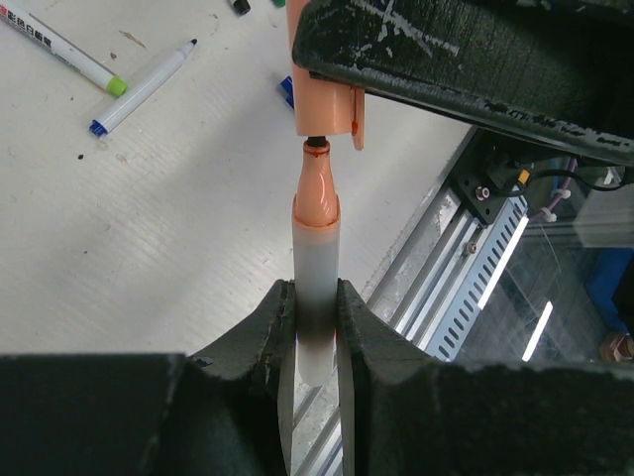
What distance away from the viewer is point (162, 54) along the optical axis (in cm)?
23.9

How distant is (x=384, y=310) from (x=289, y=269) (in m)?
0.096

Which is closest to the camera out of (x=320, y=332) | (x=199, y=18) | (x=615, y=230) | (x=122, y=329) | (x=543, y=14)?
(x=543, y=14)

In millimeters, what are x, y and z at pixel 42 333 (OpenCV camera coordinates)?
(-148, 49, 207)

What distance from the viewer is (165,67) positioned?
237 mm

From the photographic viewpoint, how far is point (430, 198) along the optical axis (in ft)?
1.150

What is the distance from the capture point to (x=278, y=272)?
0.275 metres

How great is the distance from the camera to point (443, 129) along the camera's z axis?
1.172 feet

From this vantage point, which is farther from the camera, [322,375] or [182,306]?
[182,306]

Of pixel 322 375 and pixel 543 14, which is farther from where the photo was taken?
pixel 322 375

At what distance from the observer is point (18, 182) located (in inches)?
7.98

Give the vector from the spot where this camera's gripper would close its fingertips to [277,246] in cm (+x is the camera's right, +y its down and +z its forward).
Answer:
(-2.8, -1.5, 12.6)

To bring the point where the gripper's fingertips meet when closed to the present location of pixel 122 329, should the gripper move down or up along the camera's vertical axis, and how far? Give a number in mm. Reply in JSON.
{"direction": "down", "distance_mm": 33}

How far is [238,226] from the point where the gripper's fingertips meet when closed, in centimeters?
12.7

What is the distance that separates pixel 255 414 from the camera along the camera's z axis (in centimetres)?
5.9

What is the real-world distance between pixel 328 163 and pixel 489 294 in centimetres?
34.4

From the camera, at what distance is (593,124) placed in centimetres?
8.2

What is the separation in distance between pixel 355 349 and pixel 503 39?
72 millimetres

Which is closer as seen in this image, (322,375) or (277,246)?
(322,375)

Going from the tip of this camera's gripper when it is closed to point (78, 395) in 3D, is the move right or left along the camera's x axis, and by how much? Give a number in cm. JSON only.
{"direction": "left", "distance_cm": 2.0}

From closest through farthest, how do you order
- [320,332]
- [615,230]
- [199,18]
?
1. [320,332]
2. [199,18]
3. [615,230]

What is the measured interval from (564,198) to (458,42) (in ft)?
1.478

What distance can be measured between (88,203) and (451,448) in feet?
0.777

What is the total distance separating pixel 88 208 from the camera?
218 millimetres

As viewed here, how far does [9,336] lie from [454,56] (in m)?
0.240

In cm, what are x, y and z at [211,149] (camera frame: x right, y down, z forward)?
(-6.9, -6.0, 25.3)

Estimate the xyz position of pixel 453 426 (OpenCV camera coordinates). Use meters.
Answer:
(0.011, 0.015, 0.031)
